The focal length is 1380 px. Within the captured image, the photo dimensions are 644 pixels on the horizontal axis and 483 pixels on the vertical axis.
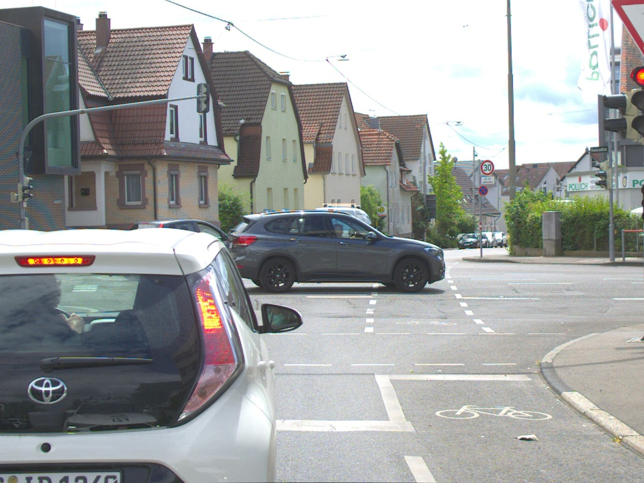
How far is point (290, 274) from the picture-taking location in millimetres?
26811

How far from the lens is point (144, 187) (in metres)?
62.8

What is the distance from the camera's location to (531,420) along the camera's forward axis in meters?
10.7

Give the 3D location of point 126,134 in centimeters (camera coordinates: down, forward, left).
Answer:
(-480, 6244, 884)

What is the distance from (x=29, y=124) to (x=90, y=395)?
4700 centimetres

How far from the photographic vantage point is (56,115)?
47290mm

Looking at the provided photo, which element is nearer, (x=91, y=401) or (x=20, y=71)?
(x=91, y=401)

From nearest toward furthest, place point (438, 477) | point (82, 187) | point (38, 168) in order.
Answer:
point (438, 477) < point (38, 168) < point (82, 187)

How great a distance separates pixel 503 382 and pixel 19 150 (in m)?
39.0

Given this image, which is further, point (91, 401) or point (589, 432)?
point (589, 432)

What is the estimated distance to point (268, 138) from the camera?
7536 centimetres

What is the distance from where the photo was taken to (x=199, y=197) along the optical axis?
65261 millimetres

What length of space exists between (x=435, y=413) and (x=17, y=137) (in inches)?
1604

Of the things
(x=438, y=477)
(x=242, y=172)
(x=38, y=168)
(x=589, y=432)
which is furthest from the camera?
(x=242, y=172)

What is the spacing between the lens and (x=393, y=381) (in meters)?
13.0

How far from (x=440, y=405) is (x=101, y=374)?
6978 millimetres

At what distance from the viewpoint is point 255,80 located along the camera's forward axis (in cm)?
7802

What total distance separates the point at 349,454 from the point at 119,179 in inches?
2147

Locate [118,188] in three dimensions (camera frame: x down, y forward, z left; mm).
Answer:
(-2409, 62621, 9235)

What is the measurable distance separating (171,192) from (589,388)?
167 feet

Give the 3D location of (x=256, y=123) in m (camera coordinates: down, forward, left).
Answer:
(-6.42, 75.54, 3.58)

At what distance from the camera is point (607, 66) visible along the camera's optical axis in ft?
176

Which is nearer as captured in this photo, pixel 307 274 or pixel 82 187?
pixel 307 274
